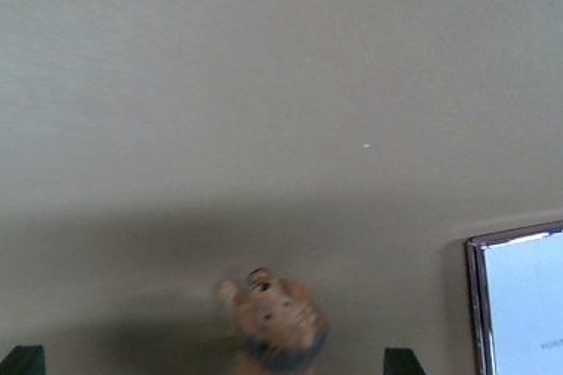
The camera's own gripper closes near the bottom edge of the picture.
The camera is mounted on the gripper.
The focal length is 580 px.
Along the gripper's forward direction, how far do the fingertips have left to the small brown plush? 4.5 centimeters.
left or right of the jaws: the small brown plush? Right.
